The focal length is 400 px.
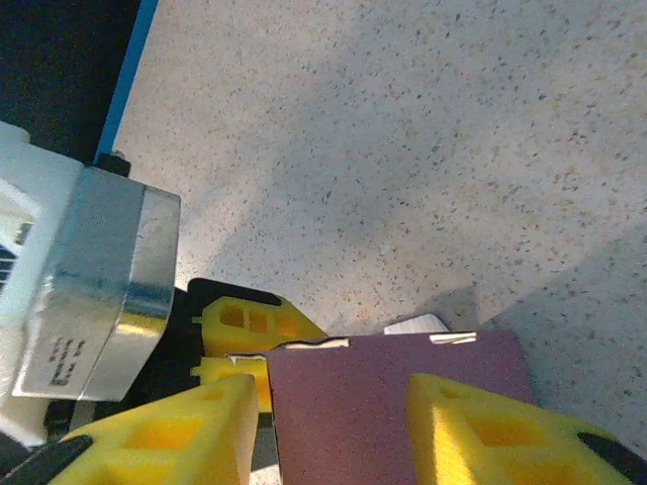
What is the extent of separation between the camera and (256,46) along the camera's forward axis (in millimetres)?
369

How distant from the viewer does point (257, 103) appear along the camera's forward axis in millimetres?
360

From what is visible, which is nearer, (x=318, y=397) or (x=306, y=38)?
(x=318, y=397)

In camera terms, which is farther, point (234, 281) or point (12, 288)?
point (234, 281)

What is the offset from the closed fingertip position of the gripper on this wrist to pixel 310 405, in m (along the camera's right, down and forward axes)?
(-0.006, 0.014, 0.028)

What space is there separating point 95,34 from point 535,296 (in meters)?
0.635

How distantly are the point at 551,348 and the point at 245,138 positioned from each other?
29.4 centimetres

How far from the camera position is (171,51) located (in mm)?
471

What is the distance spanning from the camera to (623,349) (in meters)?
0.180

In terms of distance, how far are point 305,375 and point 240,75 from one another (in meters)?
0.336

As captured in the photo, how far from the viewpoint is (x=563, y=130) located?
0.204m

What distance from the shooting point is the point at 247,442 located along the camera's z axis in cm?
8.4

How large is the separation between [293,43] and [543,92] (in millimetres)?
213

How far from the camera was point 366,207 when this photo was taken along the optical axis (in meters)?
0.275

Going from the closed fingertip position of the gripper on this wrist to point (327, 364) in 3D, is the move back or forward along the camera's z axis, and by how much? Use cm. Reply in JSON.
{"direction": "forward", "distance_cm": 4.0}

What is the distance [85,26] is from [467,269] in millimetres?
599

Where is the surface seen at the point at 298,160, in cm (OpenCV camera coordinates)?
(-2.1, -7.0, 32.0)

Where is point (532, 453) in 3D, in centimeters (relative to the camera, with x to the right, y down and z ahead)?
(3.1, 3.1, 5.8)

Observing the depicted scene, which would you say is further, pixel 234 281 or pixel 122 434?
pixel 234 281

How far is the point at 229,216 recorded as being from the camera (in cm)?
36.7

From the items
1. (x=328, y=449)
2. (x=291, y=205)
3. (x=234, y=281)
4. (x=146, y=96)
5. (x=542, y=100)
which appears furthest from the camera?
(x=146, y=96)

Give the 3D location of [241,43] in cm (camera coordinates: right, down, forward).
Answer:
(-8.2, -19.9, 38.6)

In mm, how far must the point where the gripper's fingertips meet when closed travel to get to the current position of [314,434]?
32

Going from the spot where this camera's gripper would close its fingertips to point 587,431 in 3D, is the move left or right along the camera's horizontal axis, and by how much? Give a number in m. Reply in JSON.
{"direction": "right", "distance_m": 0.041}

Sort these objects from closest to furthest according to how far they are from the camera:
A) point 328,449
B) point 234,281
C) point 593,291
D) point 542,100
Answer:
1. point 328,449
2. point 593,291
3. point 542,100
4. point 234,281

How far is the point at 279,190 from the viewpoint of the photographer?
0.330 m

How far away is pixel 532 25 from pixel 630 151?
90mm
